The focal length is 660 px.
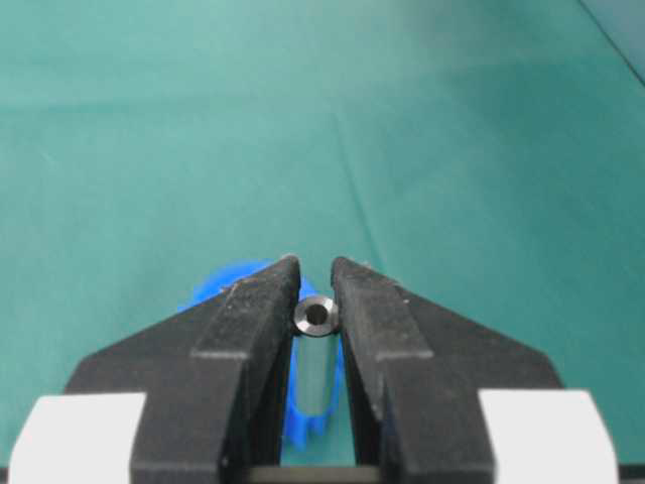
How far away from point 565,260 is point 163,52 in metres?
0.254

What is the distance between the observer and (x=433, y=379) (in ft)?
0.259

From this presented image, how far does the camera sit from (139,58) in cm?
38.3

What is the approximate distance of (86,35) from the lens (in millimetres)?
392

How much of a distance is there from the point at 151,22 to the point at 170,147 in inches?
4.44

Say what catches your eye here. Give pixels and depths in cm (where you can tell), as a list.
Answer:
- small gear [217,283]
- shaft [315,316]: 15.0 cm

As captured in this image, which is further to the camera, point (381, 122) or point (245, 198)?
point (381, 122)

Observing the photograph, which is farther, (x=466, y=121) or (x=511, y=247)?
(x=466, y=121)

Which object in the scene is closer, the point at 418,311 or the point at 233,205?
the point at 418,311

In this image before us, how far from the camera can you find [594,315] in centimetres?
29.9

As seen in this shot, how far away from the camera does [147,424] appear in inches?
2.74

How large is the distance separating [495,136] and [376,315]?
0.289m

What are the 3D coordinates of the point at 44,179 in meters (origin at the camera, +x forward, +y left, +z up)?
(0.320, 0.134, 0.035)

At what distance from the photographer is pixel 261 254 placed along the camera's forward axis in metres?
0.303

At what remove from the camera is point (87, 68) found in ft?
1.227

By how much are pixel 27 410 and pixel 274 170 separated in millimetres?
161

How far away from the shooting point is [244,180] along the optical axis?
33.1 centimetres

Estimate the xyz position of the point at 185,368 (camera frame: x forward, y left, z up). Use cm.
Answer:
(8.1, 1.6, -1.4)
